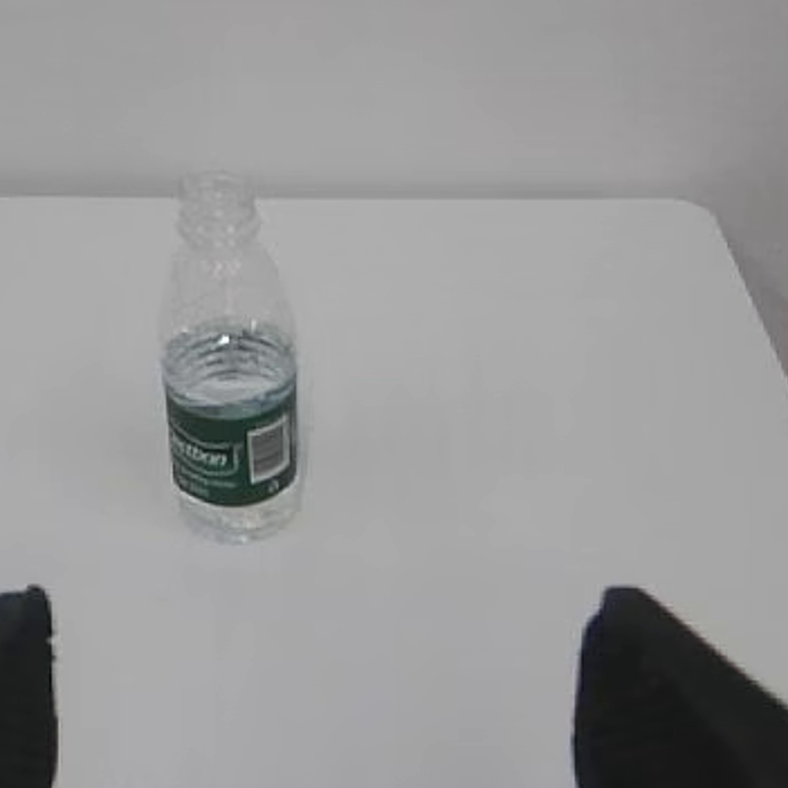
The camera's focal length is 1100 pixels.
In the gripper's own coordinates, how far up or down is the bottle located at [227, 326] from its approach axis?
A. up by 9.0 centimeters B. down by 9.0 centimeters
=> B. down by 9.0 centimeters
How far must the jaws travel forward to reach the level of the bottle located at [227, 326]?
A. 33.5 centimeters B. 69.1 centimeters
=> A. 33.5 centimeters
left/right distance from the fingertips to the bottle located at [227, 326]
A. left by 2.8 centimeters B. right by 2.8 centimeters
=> A. left by 2.8 centimeters
